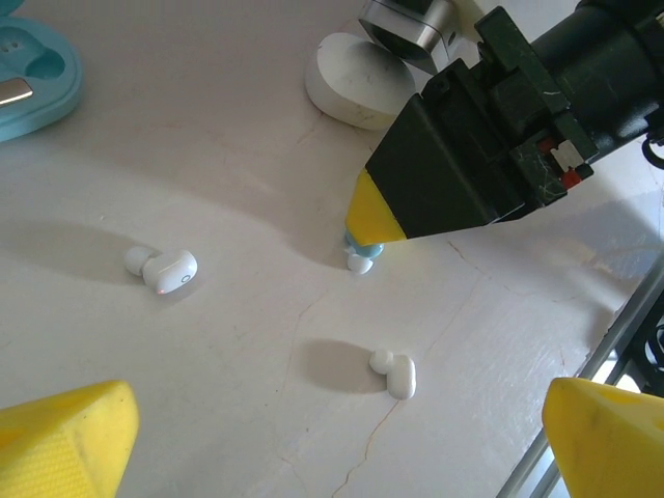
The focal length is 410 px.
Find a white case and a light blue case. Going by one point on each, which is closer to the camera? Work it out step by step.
White case: pixel (358, 78), depth ~ 20.5 cm
Light blue case: pixel (36, 67), depth ~ 15.6 cm
Comparison: 15.6 < 20.5
Answer: light blue case
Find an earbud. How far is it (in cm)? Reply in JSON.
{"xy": [353, 246], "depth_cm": 20.8}
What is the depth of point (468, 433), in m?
0.219
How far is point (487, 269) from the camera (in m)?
0.248
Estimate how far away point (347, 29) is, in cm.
24.3
